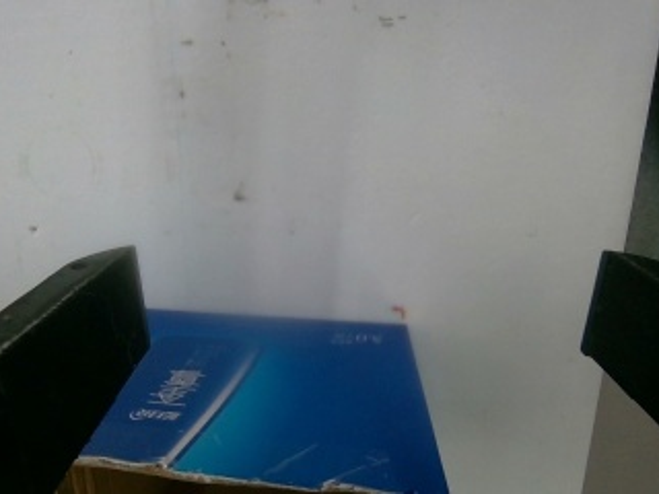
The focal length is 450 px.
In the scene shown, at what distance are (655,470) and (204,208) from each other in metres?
0.425

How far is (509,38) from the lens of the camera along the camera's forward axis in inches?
10.74

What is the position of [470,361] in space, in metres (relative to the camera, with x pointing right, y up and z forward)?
(0.101, -0.082, 0.323)

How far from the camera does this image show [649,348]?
2.87 inches

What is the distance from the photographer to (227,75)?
28.6 cm

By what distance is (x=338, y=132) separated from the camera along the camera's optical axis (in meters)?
0.291

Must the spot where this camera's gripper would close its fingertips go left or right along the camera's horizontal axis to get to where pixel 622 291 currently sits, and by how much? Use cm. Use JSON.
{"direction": "right", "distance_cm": 4.4}

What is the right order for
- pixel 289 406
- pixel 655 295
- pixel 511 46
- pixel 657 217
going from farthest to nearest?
pixel 657 217
pixel 511 46
pixel 289 406
pixel 655 295

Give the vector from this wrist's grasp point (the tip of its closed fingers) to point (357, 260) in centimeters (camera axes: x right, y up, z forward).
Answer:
(1.2, -0.2, 19.6)

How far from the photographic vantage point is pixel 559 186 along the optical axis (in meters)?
0.291

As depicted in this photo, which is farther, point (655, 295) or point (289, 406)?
point (289, 406)

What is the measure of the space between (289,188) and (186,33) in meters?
0.117

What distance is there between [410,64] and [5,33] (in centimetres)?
26.6

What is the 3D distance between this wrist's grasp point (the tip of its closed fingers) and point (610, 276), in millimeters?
54

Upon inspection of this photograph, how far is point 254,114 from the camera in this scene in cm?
29.1

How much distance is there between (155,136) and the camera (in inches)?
11.73

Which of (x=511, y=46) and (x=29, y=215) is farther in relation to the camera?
(x=29, y=215)

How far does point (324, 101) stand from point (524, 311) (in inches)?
7.76

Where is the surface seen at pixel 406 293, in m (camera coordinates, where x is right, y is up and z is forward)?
(0.054, -0.032, 0.314)

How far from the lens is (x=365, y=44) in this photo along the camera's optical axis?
0.911ft

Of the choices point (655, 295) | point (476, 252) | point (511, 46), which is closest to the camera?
point (655, 295)

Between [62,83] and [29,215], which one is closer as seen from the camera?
[62,83]

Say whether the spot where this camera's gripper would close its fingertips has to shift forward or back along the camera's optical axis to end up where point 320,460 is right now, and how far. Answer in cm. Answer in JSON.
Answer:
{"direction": "forward", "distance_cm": 6.2}

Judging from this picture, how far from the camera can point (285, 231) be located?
30.8 centimetres

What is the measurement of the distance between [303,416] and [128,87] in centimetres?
23.6

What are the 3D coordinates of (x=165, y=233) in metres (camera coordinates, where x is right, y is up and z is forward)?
(-0.116, 0.009, 0.313)

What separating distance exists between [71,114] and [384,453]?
0.287m
